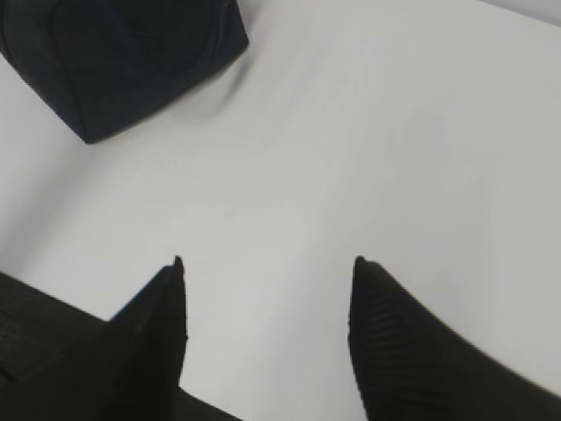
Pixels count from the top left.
Q: From the camera, how far is the lunch bag at 115,48?
[a] 16.5 inches
[b] 24.8 inches
A: a
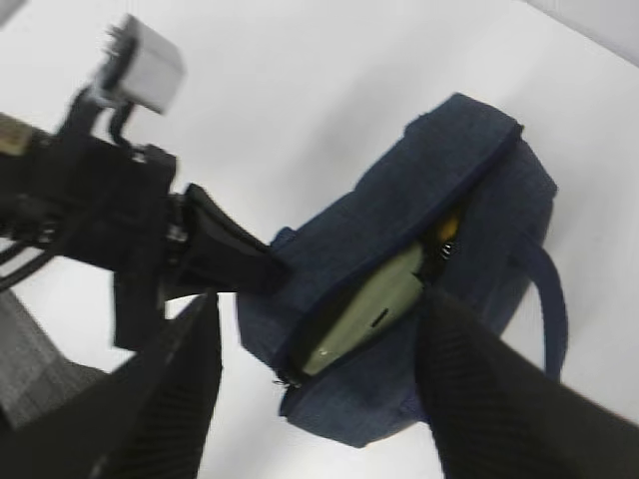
Q: From the camera, how far is point 452,61?
[a] 20.4 inches
[b] 114.2 inches
[c] 36.2 inches
[d] 64.3 inches
A: a
